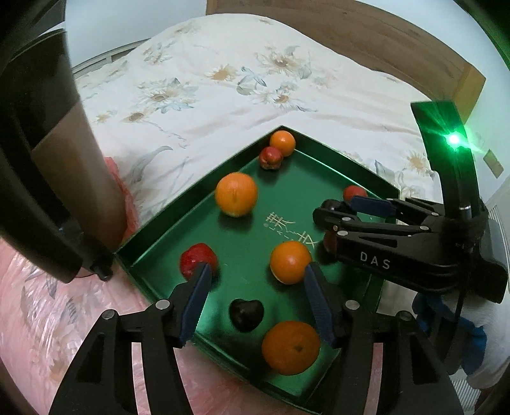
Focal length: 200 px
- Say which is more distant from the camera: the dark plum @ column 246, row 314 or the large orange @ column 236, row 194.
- The large orange.
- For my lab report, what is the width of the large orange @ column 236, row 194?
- ~4.3 centimetres.
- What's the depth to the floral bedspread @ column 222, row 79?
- ~43.0 centimetres.
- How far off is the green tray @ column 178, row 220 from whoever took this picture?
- ~20.2 centimetres.
